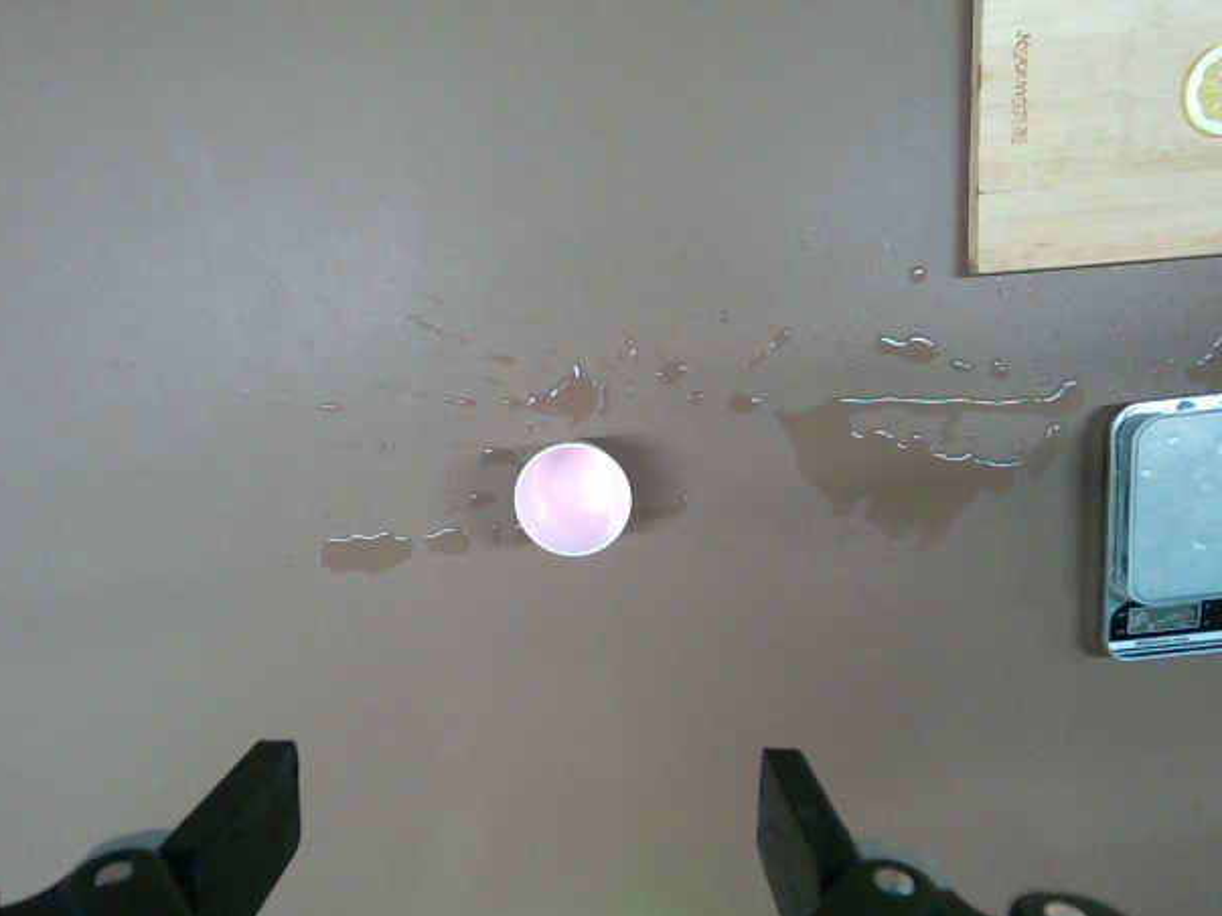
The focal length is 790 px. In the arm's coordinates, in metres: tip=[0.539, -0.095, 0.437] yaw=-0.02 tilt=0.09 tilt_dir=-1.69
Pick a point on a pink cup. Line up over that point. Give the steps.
Pink cup: pixel (570, 491)
Where the gripper would land: (570, 483)
Error right in the image ≈ 0.000 m
Error up in the image ≈ -0.007 m
Image right, in the arm's axes = (cos(yaw), sin(yaw)) = (cos(-0.02), sin(-0.02)) = (1.000, -0.020)
Image up, in the arm's axes = (-sin(yaw), cos(yaw)) = (0.020, 1.000)
Move = error right × image right + error up × image up = 0.000 × (1.000, -0.020) + (-0.007) × (0.020, 1.000) = (0.000, -0.007) m
New position = tip + move = (0.539, -0.095) + (0.000, -0.007) = (0.539, -0.102) m
Length of the move = √(0.000² + (-0.007)²) = 0.007 m
Lined up before moving (within 0.02 m)? 0.007 < 0.02, so yes
